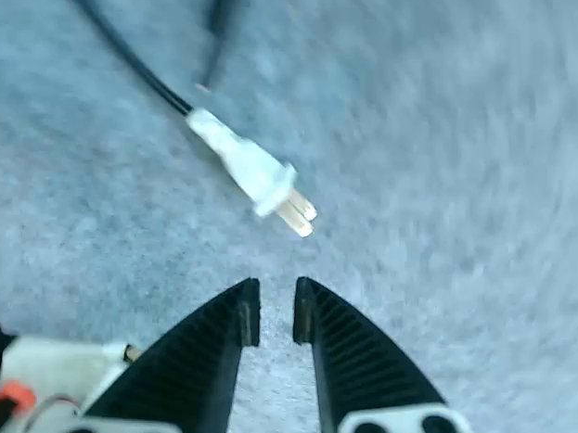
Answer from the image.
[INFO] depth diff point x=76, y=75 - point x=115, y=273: -4.4 cm
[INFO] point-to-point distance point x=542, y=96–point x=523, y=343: 11.6 cm
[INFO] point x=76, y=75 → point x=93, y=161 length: 3.2 cm
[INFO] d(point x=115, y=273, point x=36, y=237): 3.6 cm
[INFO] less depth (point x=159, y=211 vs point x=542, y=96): Point x=542, y=96
